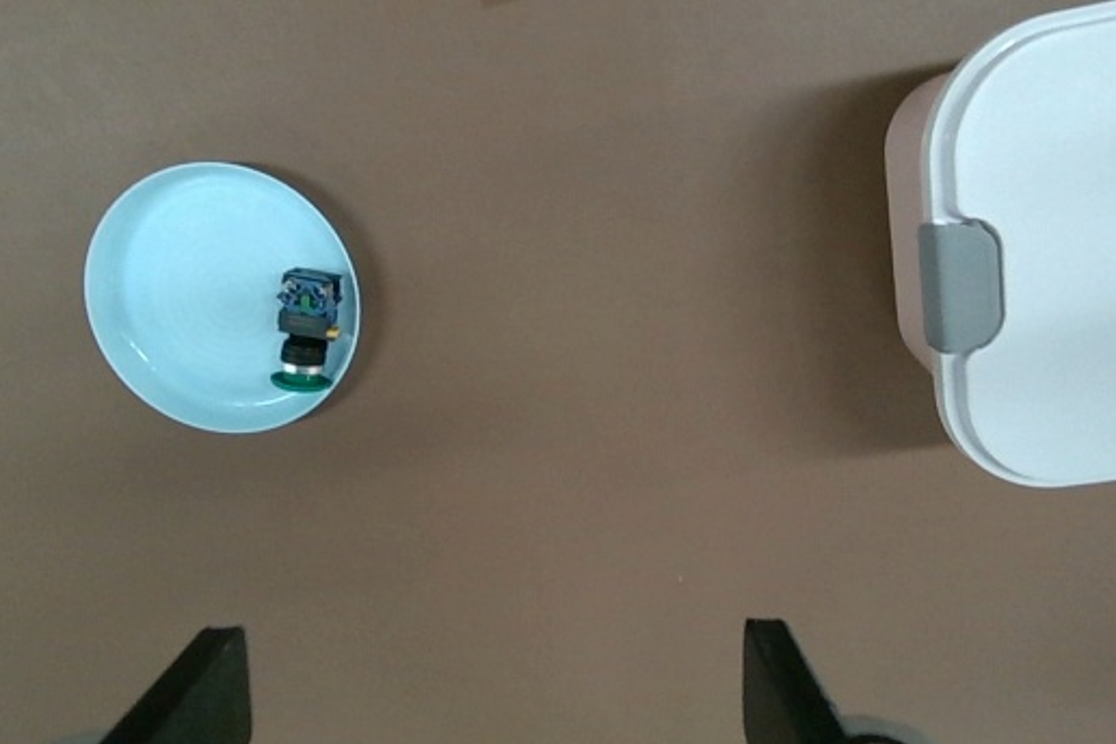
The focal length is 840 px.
depth of the light blue plate located at column 189, row 258 (centimetres):
56.5
the light blue plate located at column 189, row 258 est. width (centimetres):
18.2
